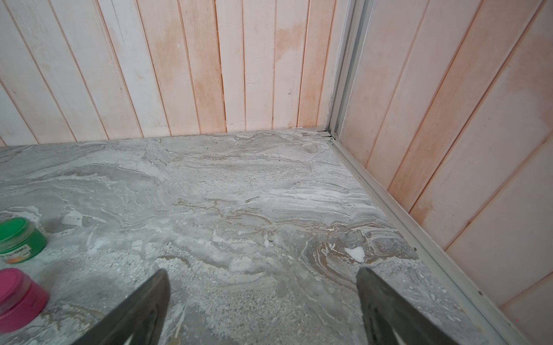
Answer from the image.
1. Tell me: the point at (281, 170) or the point at (135, 102), which is nearer the camera?
(A) the point at (135, 102)
(B) the point at (281, 170)
(B)
2. More than 90 cm between the camera and the point at (315, 33)?
(A) No
(B) Yes
(A)
3. Can you tell how far the point at (103, 293) is from the camera?
(A) 18.5 cm
(B) 8.5 cm
(A)
4. Length of the straight line joining the point at (281, 170) and the point at (440, 106)?
(A) 23.0 cm
(B) 44.7 cm
(C) 11.8 cm
(D) 6.1 cm
(A)
